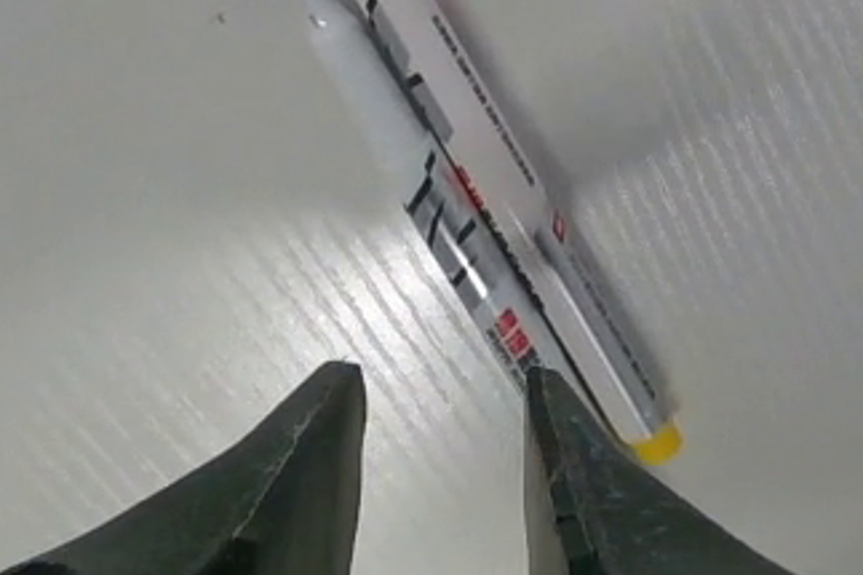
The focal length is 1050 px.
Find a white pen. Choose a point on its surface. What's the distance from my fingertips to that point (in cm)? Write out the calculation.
Where the fingertips would meet: at (494, 391), depth: about 14.9 cm
White pen: at (415, 36), depth: about 15.4 cm
Forward = object depth - fingertip depth = 15.4 - 14.9 = 0.5 cm
Right of the fingertips: about -1.2 cm
Down from the fingertips: about -5.1 cm
Straight-line distance = sqrt(forward^2 + right^2 + down^2) = sqrt(0.5^2 + (-1.2)^2 + (-5.1)^2) = 5.3 cm
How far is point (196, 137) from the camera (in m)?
0.164
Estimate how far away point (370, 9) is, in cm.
15.3
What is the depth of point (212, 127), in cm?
16.3
